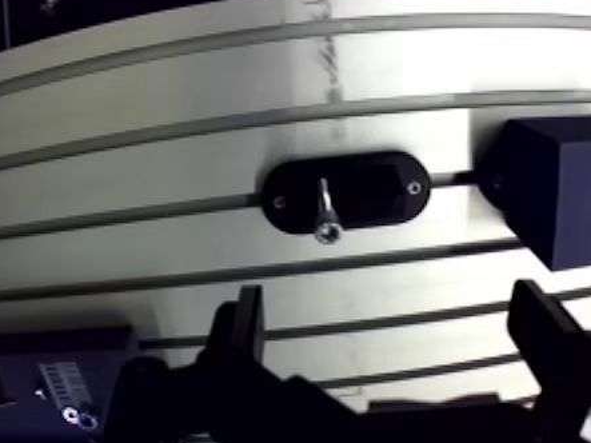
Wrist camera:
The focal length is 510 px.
1. Is pixel (302, 126) located more distant from the camera compared to pixel (494, 320)?
no
2. Between the black oval holder near (346, 195) and the dark blue block near (576, 188), which is further from where the shot was taken?
black oval holder
3. Pixel (466, 184): more than 17 cm from the lens or not?
yes
4. Find the depth of pixel (96, 288). Measure in cm. Leave out the unit.
34.7
5. camera to pixel (132, 152) distance pls
Measure in cm. Leave out the unit.
30.8
6. I need to know: is pixel (500, 300) over 72 cm from the camera?
no
